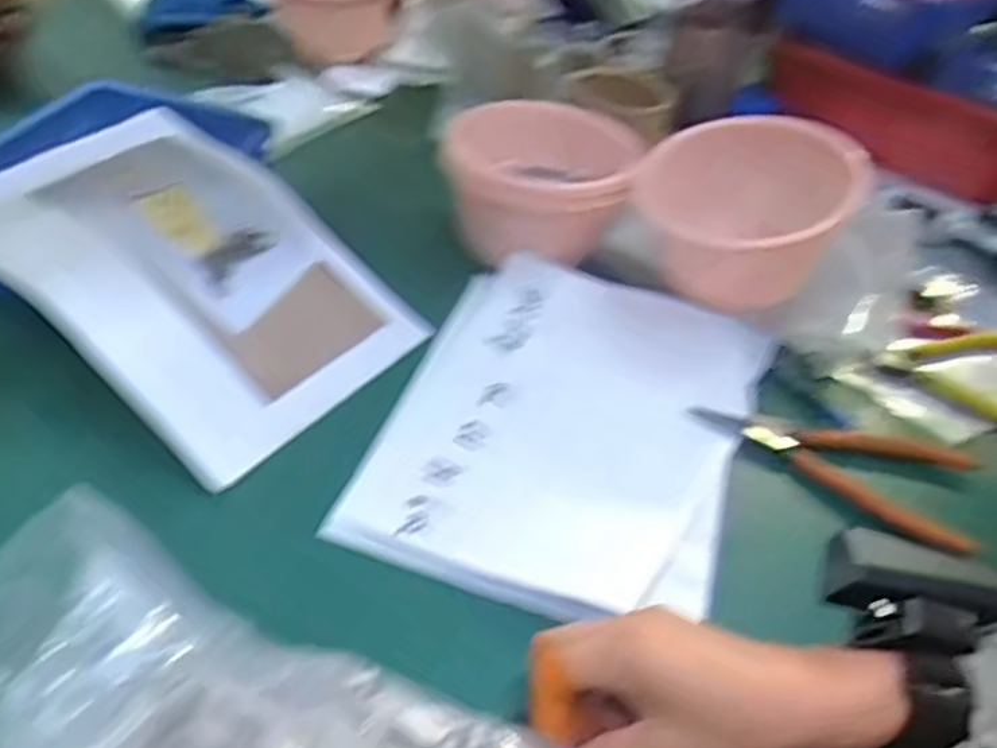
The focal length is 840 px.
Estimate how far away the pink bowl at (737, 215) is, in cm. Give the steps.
Opposite edges: (630, 194), (869, 193)
Real size ≈ 18.1 cm
Size in pixels = √((869 - 630)² + (194 - 193)²) = 239 px
Distance = focal length · real size / size in pixels = 840 · 18.1 / 239 = 63.6 cm
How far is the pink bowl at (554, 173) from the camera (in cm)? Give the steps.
Opposite edges: (438, 156), (644, 156)
Real size ≈ 16.7 cm
Size in pixels = 644 - 438 = 206 px
Distance = focal length · real size / size in pixels = 840 · 16.7 / 206 = 68.1 cm
